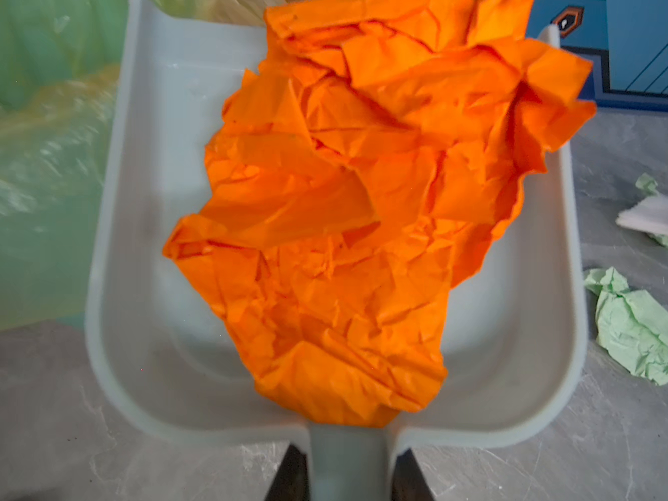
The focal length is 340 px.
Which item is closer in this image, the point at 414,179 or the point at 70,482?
the point at 414,179

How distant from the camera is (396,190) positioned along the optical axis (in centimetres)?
8.5

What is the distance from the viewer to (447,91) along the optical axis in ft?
0.284

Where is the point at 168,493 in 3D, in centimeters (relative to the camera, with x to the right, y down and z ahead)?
(-14.5, 20.1, 30.3)

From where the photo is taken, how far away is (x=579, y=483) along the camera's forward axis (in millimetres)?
328

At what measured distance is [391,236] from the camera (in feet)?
0.272

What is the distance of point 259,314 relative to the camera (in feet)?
0.270

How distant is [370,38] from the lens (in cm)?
8.7

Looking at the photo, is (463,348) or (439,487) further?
(439,487)

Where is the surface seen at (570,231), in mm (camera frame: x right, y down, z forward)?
(63, -5, 86)

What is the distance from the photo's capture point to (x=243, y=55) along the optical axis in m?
0.113

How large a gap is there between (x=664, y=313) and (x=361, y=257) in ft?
1.703

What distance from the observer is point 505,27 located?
0.291 ft

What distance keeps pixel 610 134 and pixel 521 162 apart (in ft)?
2.089

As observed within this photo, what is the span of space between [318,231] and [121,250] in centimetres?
5.2

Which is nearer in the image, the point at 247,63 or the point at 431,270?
the point at 431,270

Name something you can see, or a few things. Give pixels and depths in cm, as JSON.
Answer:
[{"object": "pale grey dustpan", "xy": [140, 269], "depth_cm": 9.7}, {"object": "large crumpled orange paper scrap", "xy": [348, 207], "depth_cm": 8.1}]

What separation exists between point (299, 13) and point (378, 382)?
8.7 cm
